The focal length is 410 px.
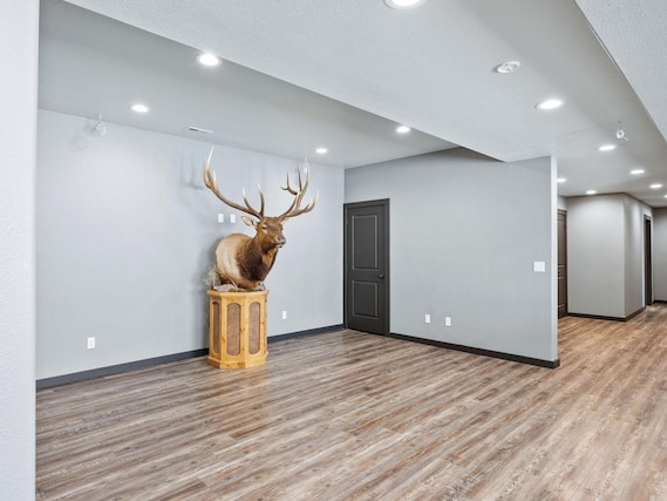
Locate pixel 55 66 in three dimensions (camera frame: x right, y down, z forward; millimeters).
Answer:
(-2022, -1339, 2968)

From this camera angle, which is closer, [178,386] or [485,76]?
[485,76]

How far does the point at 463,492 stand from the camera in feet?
7.48

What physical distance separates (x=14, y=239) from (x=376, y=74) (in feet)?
7.21

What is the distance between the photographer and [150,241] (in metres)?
4.63

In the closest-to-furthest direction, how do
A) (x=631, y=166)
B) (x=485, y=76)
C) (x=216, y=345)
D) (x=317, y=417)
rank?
(x=485, y=76), (x=317, y=417), (x=216, y=345), (x=631, y=166)

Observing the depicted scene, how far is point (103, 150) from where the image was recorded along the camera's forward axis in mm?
4298

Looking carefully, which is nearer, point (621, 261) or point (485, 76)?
point (485, 76)

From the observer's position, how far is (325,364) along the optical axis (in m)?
4.74

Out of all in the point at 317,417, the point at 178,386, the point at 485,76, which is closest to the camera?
the point at 485,76

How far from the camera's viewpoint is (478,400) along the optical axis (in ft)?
12.0

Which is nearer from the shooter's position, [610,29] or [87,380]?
[610,29]

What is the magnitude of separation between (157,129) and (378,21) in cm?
335

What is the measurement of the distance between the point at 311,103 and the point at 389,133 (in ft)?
4.20

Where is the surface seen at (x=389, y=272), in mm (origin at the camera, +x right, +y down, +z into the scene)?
(852, 338, 6276)

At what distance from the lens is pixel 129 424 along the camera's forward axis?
3099 millimetres

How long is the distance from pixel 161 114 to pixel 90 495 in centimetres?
323

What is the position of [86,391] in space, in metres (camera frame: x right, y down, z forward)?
(-2.30, 1.31, 3.79)

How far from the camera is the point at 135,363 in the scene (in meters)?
4.49

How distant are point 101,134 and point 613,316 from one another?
8.94 metres

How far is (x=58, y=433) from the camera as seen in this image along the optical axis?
292 cm

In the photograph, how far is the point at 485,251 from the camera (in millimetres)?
5293

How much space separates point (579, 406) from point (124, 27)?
443 cm
